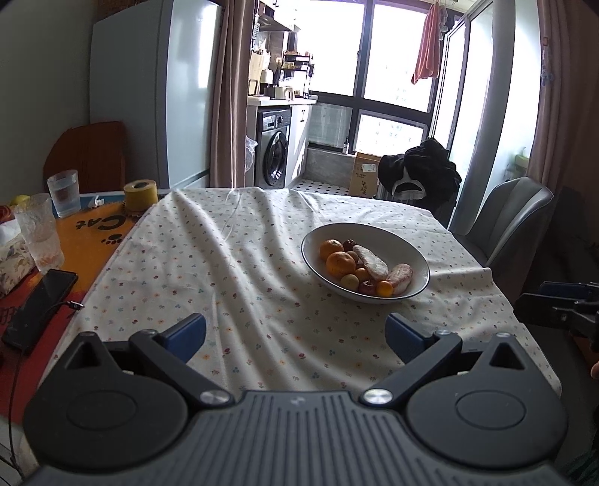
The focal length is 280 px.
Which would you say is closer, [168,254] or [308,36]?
[168,254]

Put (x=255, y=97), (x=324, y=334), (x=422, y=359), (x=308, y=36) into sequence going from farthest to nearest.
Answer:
(x=308, y=36) → (x=255, y=97) → (x=324, y=334) → (x=422, y=359)

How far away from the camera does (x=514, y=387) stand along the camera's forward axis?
4.9 centimetres

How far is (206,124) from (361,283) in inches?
45.95

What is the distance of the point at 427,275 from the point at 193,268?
1.185 feet

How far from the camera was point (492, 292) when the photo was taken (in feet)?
1.416

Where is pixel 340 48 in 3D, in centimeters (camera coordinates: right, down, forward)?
(48.5, -215.7, 239.7)

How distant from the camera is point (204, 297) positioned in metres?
0.361

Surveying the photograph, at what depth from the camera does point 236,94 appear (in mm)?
1238

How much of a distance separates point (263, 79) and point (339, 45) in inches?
45.76

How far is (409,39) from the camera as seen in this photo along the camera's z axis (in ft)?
6.749

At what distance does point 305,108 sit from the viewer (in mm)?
2535

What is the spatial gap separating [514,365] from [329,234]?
425 millimetres

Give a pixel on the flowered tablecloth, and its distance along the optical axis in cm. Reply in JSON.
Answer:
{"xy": [240, 261], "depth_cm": 43.9}

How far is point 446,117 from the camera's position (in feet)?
6.722

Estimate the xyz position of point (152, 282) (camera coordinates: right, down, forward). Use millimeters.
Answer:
(-209, 49, 366)

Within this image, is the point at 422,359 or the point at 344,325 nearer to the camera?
the point at 422,359

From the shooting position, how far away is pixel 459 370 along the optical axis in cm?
8.0

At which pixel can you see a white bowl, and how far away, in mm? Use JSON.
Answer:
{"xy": [409, 249], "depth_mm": 464}
